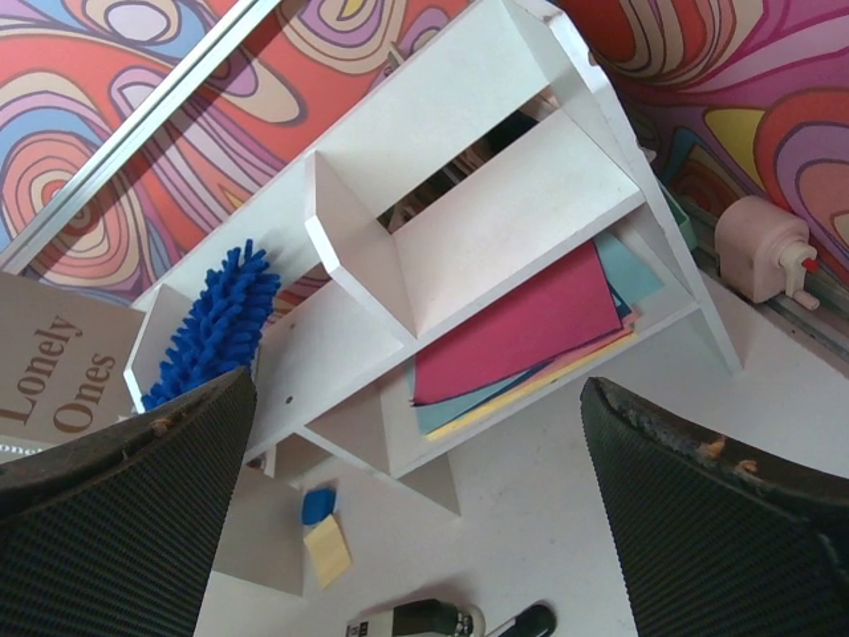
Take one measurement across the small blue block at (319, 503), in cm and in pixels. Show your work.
Real size: about 4.3 cm
Edge pixels: (319, 489), (319, 522)
Size in pixels = 522 - 489 = 33 px
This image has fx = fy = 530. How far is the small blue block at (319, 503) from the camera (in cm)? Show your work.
Distance from the camera = focal length * real size / size in pixels = 530 * 4.3 / 33 = 69.1 cm
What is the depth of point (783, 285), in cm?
49.5
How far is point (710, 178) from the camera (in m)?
0.573
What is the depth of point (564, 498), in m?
0.516
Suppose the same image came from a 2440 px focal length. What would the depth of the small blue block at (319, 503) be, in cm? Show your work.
Distance from the camera = focal length * real size / size in pixels = 2440 * 4.3 / 33 = 317.9 cm
